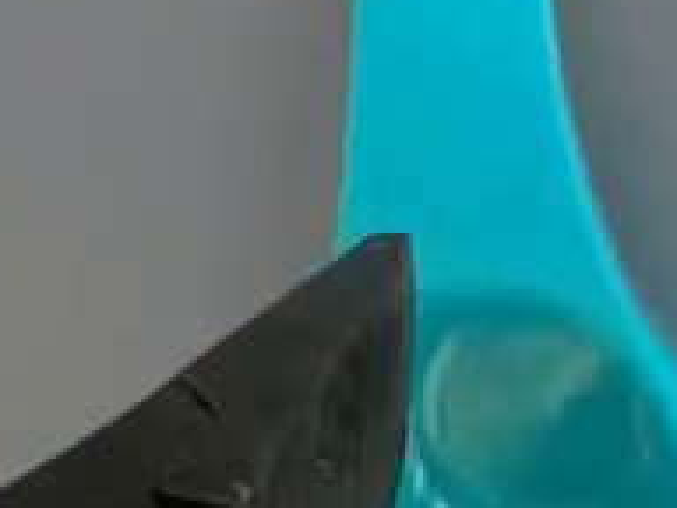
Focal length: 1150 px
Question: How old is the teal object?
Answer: I can't tell its age from a photo.

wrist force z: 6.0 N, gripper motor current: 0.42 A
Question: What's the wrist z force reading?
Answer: The wrist z force reads 6.0 N.

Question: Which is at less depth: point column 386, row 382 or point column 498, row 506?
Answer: point column 386, row 382

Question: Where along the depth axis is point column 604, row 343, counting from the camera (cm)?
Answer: 18.0

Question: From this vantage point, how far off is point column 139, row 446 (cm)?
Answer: 7.2

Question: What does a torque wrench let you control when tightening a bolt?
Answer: The tightening torque applied.

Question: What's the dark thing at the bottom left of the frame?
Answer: It looks like a black gripper finger with a pointed tip.

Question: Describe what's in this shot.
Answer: A close, blurry view of a smooth teal object that widens toward a rounded recess at the bottom right, on a plain grey surface, with a dark pointed gripper finger in front of it.

